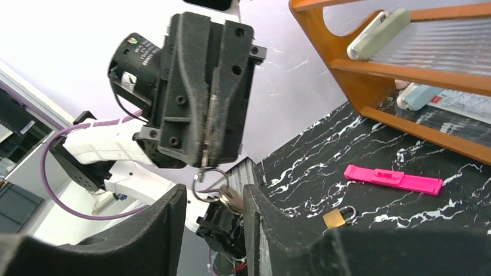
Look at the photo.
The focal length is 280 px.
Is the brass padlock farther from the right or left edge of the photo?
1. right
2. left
2.
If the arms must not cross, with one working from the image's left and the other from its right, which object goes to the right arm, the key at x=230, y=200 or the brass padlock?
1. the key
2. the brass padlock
2.
